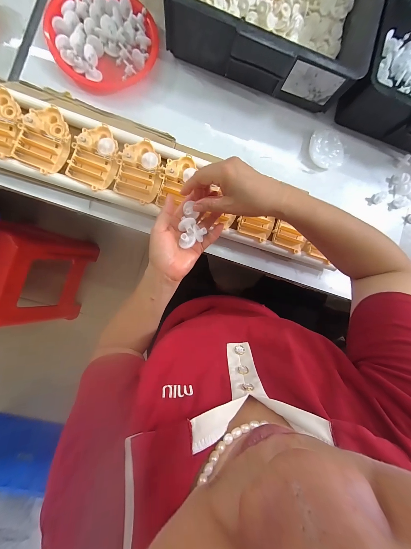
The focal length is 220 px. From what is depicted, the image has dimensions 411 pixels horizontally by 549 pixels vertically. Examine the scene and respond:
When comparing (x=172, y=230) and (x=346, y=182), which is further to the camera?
(x=346, y=182)

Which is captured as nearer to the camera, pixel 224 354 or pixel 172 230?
pixel 224 354

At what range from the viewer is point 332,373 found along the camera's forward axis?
0.230 meters

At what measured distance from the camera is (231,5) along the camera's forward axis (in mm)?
402

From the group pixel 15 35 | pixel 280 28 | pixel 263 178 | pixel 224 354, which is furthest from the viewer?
pixel 280 28

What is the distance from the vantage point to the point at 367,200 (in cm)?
47.2

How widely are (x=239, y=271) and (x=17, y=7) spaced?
2.993ft

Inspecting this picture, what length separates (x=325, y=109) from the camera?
425 mm

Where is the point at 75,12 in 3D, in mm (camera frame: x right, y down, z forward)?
(-219, -439, 362)

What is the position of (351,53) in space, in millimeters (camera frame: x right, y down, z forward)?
(269, -408, 399)

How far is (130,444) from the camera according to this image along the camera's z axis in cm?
18.2

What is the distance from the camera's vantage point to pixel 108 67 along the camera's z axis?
386 mm

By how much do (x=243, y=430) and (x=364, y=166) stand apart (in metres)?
0.542

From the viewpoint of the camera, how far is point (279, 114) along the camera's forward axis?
42.6 cm

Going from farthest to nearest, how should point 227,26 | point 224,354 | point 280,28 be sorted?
point 280,28
point 227,26
point 224,354

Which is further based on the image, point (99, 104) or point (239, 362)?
point (99, 104)

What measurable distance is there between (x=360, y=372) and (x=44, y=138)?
54.1 cm

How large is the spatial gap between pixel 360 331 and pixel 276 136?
0.385 metres

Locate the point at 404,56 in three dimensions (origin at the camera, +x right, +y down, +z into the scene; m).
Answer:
(0.426, -0.466, 0.461)

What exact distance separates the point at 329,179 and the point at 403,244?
0.227 m

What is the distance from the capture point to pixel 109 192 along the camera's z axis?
36.2cm

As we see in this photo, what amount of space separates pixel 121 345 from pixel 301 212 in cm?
34.3

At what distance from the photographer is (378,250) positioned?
28.9 cm
